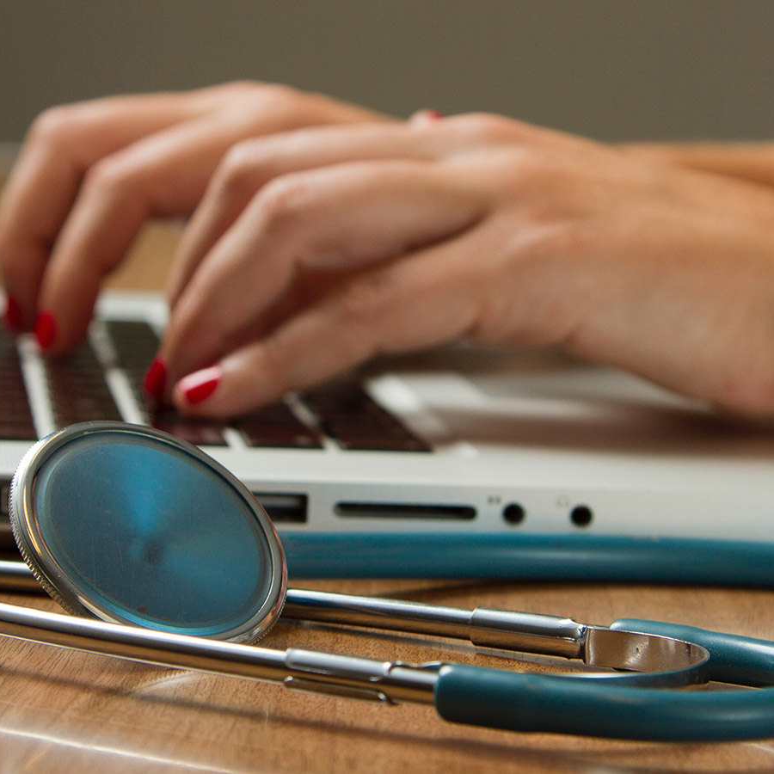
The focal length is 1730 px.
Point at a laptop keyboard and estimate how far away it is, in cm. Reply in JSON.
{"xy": [97, 403], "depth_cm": 39.3}
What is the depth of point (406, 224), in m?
0.394
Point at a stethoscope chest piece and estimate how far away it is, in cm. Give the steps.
Pixel: (145, 531)
Edge pixels: (16, 472), (280, 598)
Span in the image = √((280 − 16)² + (598 − 472)²) = 293 px
Real span ≈ 4.6 cm
Depth = focal length × real span / span in the image = 1730 × 4.6 / 293 = 27.2 cm
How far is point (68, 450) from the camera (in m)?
0.272
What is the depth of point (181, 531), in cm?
27.3
